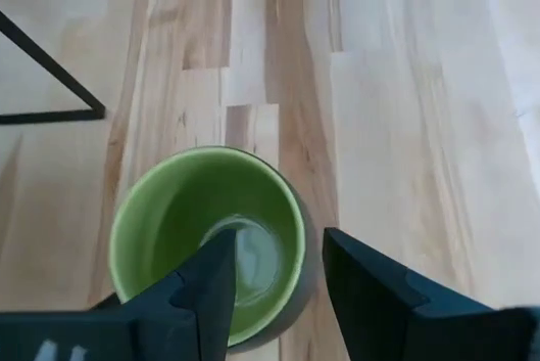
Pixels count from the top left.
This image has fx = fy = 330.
How far should I advance the hand so its fingertips are level with the green-lined dark mug? Report lengths in centimetres.
6.3 cm from the fingertips.

Is the gripper lined up with the green-lined dark mug to within 1.5 cm?
No

